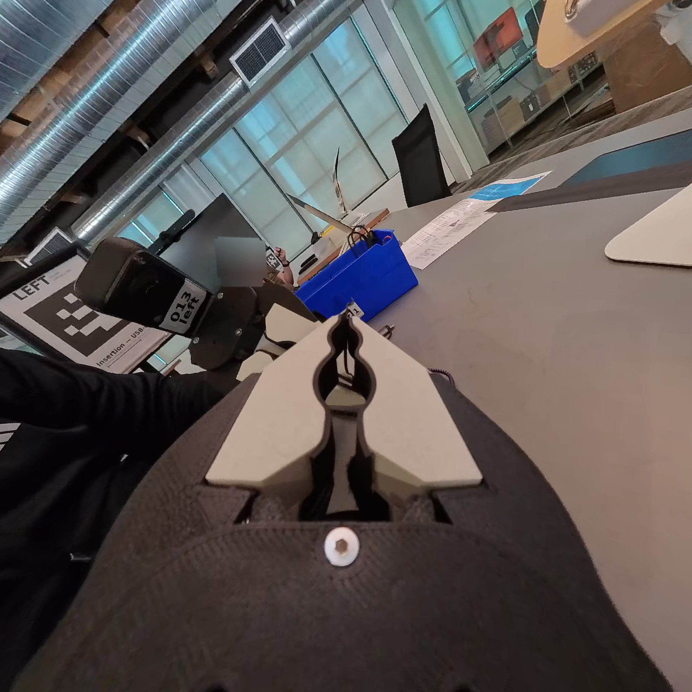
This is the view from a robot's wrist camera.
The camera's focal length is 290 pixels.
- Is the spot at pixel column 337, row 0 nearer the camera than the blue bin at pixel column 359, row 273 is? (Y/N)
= N
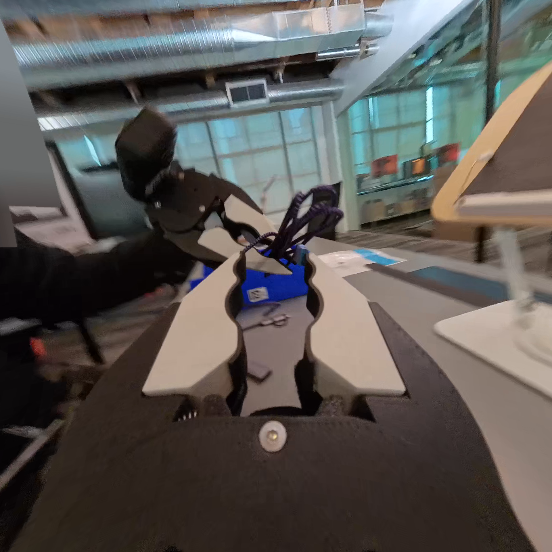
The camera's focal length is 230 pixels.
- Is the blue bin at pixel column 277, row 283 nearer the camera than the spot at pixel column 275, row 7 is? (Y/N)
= Y
